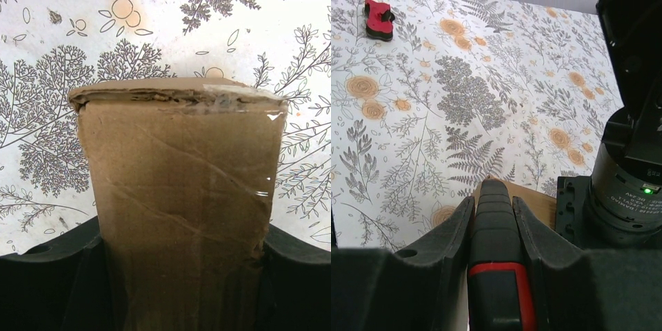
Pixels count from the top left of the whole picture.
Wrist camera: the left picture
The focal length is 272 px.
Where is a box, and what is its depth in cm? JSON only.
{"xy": [183, 194], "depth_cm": 7.4}
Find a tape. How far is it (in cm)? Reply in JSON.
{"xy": [241, 99], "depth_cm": 6.7}
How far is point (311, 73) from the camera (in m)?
0.147
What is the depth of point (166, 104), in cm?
6.7
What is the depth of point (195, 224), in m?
0.077
